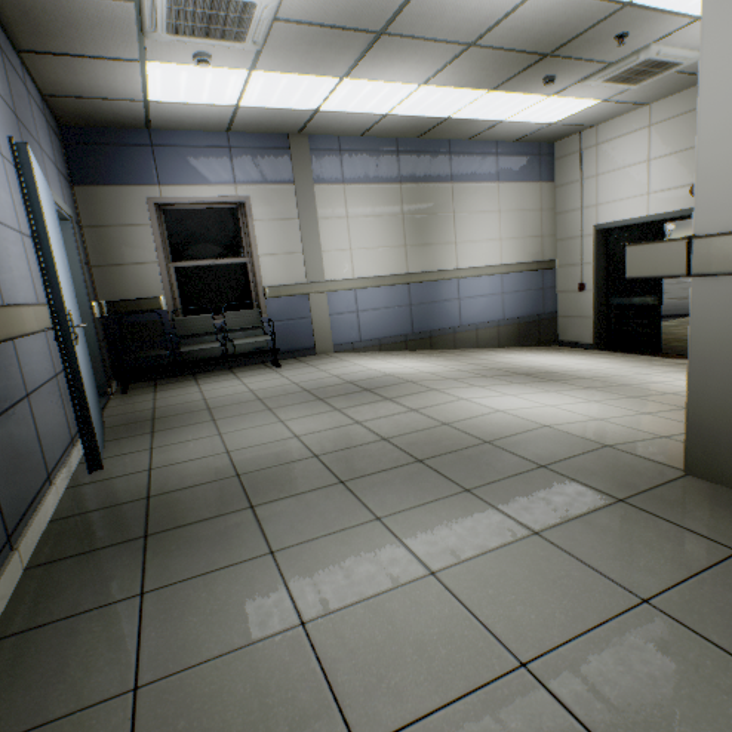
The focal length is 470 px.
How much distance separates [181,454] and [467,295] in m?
6.43

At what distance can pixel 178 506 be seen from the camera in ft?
8.51

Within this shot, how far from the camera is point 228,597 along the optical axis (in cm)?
175

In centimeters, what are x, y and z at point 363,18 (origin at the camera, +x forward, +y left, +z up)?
(419, 1, 299)

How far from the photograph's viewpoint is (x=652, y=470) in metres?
2.36

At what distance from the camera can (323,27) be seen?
14.1ft

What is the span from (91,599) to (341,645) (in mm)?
1056

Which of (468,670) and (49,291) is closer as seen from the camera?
(468,670)

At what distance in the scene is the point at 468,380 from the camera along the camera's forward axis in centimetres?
515

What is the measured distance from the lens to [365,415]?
12.9 ft

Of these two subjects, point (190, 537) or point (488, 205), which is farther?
point (488, 205)

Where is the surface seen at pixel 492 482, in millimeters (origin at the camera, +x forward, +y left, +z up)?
(2440, -670, -611)

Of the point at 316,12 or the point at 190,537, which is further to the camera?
the point at 316,12

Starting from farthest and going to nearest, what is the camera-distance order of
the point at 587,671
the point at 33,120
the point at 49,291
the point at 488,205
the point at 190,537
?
the point at 488,205 > the point at 33,120 > the point at 49,291 > the point at 190,537 > the point at 587,671

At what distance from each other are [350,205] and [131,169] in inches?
121

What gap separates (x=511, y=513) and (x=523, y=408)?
1.79 m

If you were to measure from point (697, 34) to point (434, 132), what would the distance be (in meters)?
3.61

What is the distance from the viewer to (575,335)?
920 cm

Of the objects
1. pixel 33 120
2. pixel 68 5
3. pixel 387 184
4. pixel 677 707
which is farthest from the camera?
pixel 387 184

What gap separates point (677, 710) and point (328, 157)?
7.62 metres

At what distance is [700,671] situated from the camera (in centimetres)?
119

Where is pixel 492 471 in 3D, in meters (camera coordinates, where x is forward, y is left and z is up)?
(2.57, -0.70, -0.58)

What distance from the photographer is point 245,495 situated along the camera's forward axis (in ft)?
8.62
